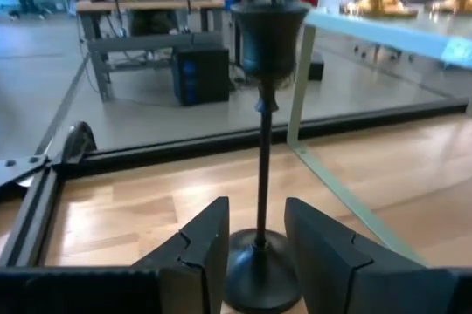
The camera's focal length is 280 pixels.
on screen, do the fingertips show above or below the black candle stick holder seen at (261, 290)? above
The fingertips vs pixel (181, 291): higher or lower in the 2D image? higher
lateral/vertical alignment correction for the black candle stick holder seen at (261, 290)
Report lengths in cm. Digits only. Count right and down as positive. [0.9, 8.7]
